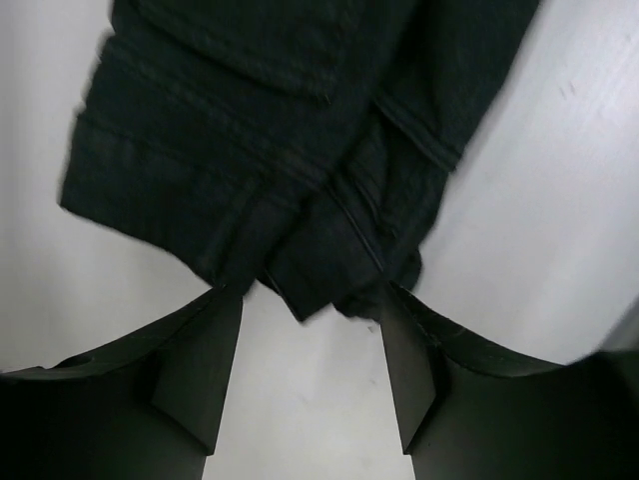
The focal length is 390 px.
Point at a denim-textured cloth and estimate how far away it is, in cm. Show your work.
Location: (278, 142)
Endpoints: (109, 36), (450, 172)
Apparent span = √((450 − 109)² + (172 − 36)²) = 367 px
True span ≈ 17.8 cm
Depth = focal length × true span ÷ apparent span = 390 × 17.8 ÷ 367 = 18.9 cm
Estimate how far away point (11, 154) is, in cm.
30.6
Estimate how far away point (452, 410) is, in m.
0.07
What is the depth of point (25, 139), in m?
0.30
